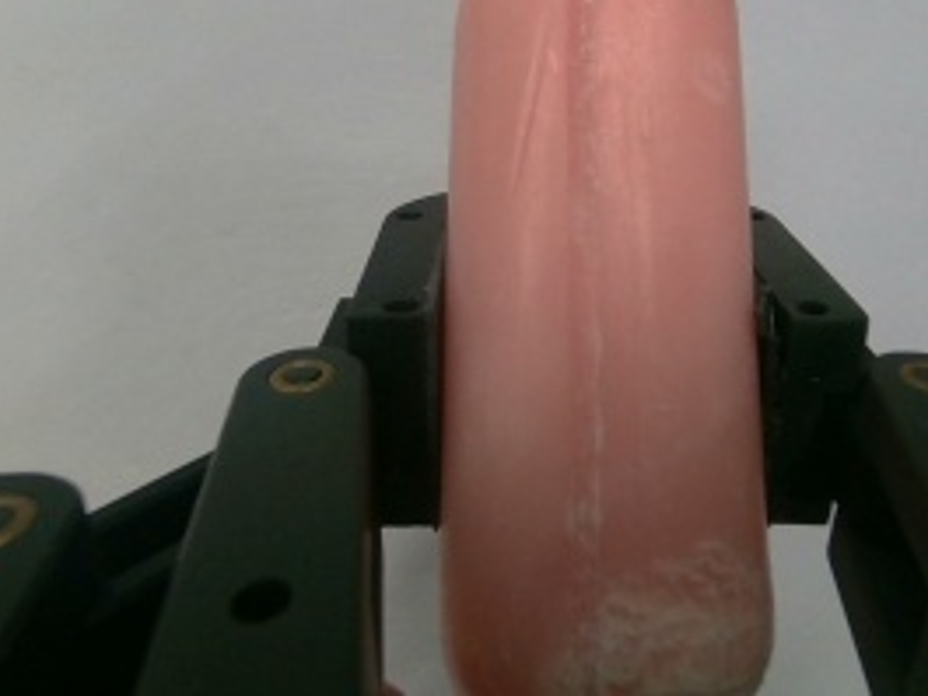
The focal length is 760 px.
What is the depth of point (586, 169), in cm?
8.2
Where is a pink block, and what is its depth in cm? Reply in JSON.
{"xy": [604, 533], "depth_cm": 7.3}
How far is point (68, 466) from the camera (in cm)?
13.8
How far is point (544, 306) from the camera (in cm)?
7.9
